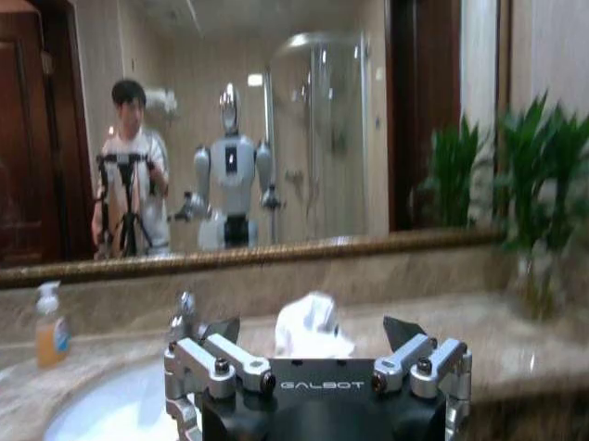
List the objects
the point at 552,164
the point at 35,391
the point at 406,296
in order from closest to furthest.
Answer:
the point at 35,391 < the point at 552,164 < the point at 406,296

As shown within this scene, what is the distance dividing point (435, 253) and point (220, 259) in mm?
687

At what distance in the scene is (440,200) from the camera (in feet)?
3.661

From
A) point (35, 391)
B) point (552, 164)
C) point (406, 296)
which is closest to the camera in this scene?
point (35, 391)

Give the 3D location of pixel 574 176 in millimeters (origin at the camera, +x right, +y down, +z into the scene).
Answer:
(728, -86, 773)

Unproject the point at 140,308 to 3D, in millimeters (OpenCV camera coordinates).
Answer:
(-463, 200, 903)

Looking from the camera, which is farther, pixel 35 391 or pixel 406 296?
pixel 406 296

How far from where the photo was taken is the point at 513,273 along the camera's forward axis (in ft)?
3.312

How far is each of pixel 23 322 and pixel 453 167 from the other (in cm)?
143.7

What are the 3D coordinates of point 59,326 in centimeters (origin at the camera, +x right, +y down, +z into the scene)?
(-61.8, 21.0, 79.0)

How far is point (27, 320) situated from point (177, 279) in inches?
17.18

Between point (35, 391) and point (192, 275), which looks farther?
point (192, 275)

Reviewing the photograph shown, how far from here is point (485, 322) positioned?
85.0 cm

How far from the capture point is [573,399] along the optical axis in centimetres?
64.6

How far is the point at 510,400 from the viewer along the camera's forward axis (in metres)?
0.636

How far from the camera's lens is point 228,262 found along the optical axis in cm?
91.2

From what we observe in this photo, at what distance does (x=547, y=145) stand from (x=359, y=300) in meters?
0.601

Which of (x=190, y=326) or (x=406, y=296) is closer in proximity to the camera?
(x=190, y=326)

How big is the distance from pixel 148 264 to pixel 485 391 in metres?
0.875

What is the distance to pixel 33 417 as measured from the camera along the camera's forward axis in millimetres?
600

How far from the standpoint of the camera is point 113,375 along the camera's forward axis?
749 mm

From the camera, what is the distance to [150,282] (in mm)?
897

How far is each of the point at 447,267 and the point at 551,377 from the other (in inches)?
14.94
